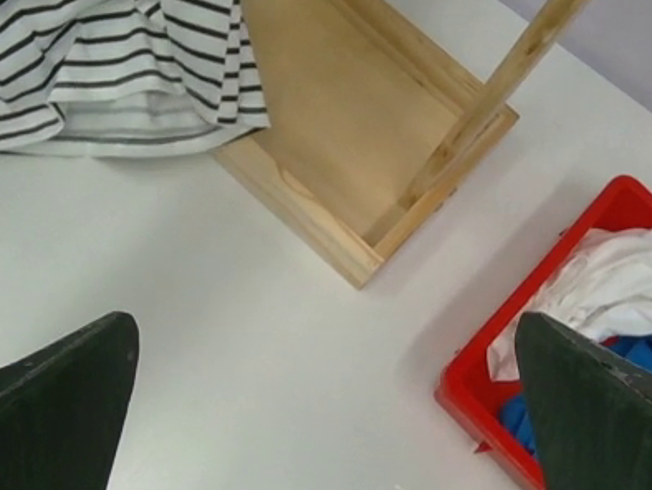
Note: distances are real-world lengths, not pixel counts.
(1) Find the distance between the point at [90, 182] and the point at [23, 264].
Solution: Roughly 90 mm in a straight line.
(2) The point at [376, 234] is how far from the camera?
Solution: Somewhere near 608 mm.
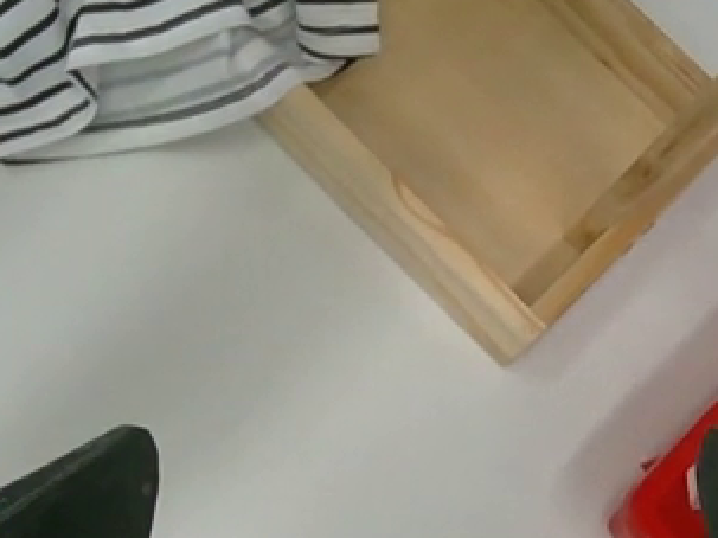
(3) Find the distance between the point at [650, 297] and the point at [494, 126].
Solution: Roughly 154 mm in a straight line.
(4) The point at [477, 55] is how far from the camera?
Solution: Somewhere near 640 mm.
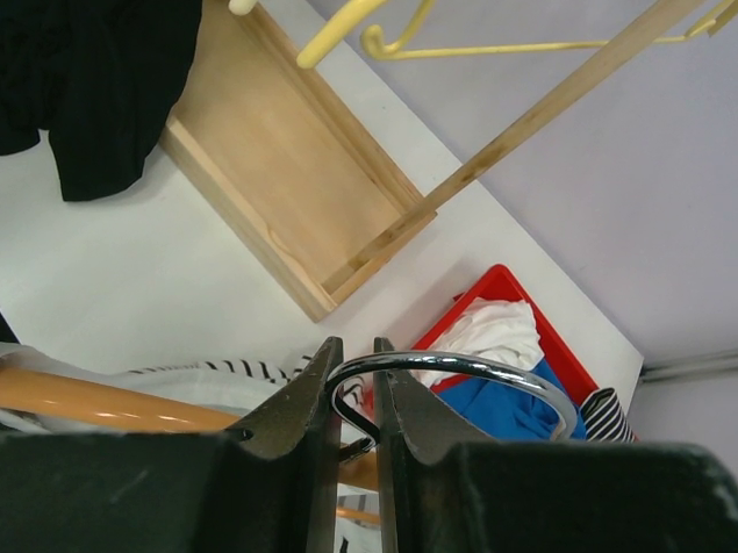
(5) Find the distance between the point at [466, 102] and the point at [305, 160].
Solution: Roughly 285 mm in a straight line.
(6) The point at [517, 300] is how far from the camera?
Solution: Somewhere near 653 mm.
